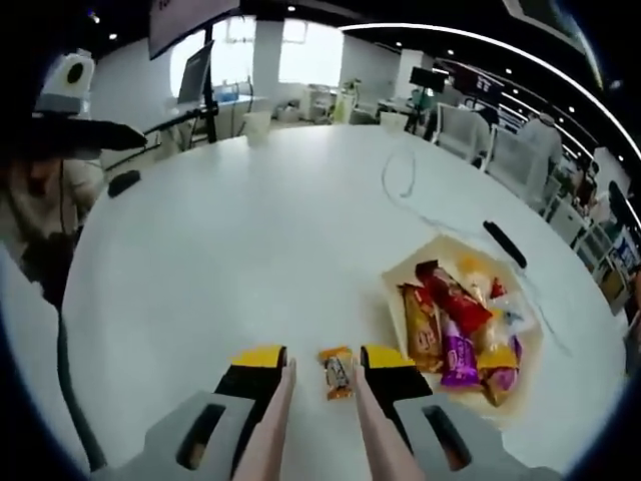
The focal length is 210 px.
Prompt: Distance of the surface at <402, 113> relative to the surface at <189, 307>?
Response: 3996 millimeters.

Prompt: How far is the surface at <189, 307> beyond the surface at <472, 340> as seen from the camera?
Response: 27 millimeters.

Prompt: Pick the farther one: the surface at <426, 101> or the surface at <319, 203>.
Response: The surface at <426, 101>.

